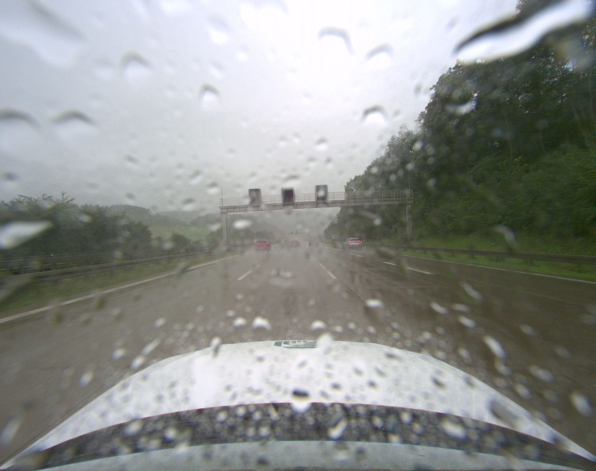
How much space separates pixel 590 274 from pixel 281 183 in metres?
27.8

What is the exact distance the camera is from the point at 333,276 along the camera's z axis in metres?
11.3

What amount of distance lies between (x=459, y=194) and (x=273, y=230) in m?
21.5

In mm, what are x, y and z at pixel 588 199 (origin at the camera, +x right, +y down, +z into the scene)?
(13904, -1673, 13315)

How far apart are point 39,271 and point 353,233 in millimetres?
56722

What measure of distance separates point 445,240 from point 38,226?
47.0 m

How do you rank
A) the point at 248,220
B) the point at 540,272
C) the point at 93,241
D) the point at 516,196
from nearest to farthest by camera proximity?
the point at 540,272 → the point at 516,196 → the point at 248,220 → the point at 93,241

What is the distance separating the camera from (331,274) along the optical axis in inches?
464

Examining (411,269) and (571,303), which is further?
(411,269)

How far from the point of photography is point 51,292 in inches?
307

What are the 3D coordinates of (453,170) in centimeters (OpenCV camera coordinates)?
(2167, -895, 3859)

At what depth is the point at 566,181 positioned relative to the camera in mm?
13781

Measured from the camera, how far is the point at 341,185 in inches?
1313

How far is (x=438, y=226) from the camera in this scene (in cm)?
2875

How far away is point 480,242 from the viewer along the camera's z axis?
70.4 ft

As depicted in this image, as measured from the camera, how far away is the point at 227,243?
34170mm

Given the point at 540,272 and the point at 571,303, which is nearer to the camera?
the point at 571,303

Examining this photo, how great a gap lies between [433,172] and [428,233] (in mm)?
9774

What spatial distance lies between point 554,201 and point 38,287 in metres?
24.5

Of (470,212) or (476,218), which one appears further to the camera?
(470,212)

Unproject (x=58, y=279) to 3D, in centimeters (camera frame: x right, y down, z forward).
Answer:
(-745, 134, 823)

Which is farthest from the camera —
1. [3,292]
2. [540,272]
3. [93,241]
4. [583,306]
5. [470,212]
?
[93,241]

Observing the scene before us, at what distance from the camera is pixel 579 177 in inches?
466
